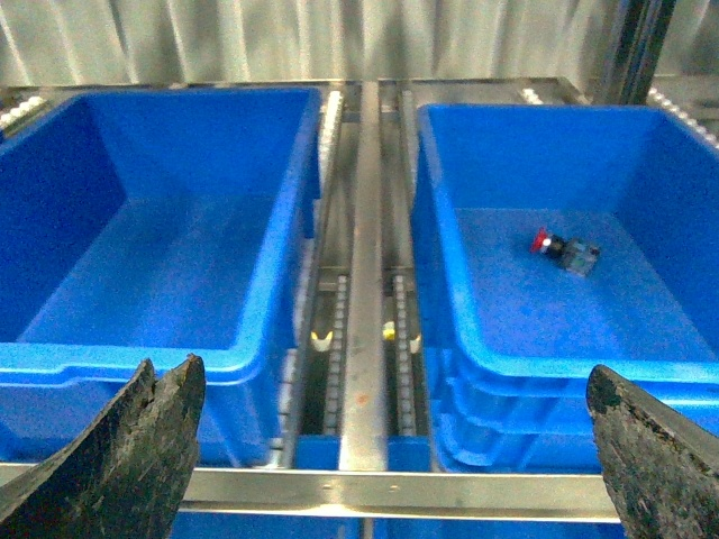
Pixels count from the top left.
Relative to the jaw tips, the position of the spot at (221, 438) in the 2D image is lower.
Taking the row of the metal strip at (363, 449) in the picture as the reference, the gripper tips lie above it.
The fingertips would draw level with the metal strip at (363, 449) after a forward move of 18 cm.
